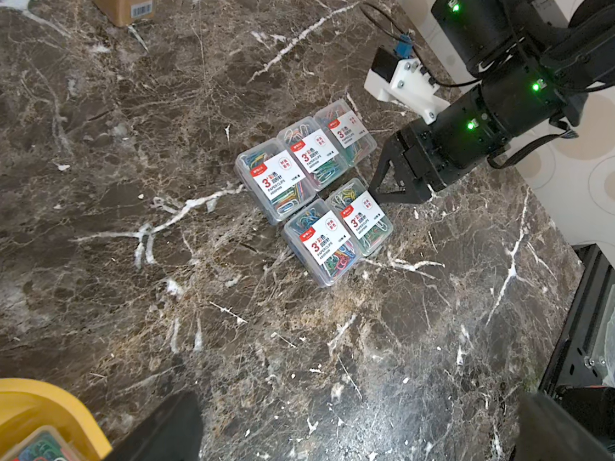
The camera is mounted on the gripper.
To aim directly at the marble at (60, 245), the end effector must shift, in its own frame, down.
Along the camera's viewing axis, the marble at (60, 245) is 10.5 in out.
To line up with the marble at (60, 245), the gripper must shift left.
